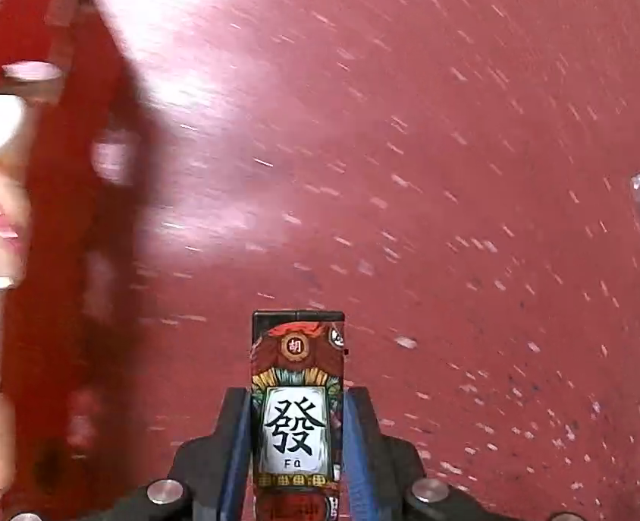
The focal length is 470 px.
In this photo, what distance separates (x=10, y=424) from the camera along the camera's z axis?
15.4 centimetres

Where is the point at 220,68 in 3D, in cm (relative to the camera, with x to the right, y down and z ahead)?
(-5.9, -11.7, 26.4)

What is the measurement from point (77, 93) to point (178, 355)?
5.87 inches

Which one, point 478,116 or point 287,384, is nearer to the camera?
point 287,384

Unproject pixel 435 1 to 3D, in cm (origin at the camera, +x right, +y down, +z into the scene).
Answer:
(8.1, -17.8, 27.9)

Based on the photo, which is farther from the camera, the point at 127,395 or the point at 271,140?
the point at 271,140

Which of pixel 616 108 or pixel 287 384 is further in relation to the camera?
pixel 616 108

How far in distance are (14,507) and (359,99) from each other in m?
0.275

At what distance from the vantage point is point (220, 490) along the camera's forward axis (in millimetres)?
78

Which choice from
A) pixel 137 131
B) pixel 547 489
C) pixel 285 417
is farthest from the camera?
pixel 137 131

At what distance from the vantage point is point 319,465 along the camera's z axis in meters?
0.111

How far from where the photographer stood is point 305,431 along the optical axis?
0.112 meters

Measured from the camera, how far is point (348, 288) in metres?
0.238

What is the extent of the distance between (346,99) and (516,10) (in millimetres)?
157

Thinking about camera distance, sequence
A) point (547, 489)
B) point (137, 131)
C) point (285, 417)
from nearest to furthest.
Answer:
1. point (285, 417)
2. point (547, 489)
3. point (137, 131)

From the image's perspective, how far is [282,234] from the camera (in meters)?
0.243

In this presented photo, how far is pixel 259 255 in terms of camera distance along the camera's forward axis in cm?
24.1

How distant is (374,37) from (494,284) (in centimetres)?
16.7

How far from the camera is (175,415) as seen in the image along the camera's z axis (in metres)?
0.223

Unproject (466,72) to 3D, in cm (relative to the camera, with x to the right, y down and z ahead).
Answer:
(9.3, -11.9, 26.8)

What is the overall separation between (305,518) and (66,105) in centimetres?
21.2

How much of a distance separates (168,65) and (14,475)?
0.243 meters

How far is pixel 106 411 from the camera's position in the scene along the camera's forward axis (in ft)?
0.727
